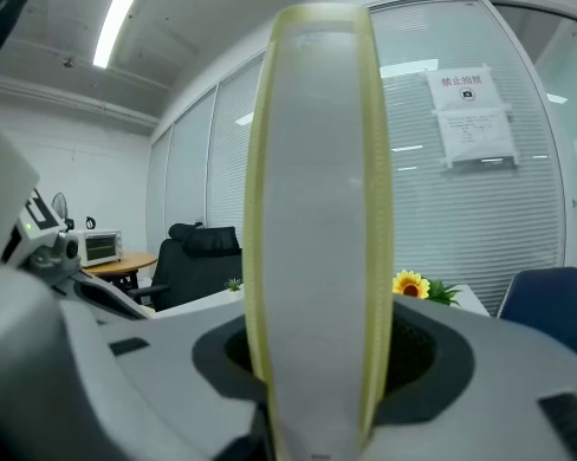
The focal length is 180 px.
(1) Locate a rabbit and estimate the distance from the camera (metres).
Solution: I can't spot any rabbit.
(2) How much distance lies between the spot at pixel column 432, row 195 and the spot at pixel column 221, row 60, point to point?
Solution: Estimated: 2.320 metres.
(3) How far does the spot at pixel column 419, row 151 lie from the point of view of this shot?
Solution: About 0.564 metres from the camera.
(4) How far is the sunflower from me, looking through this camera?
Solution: It's roughly 0.331 metres from the lens.
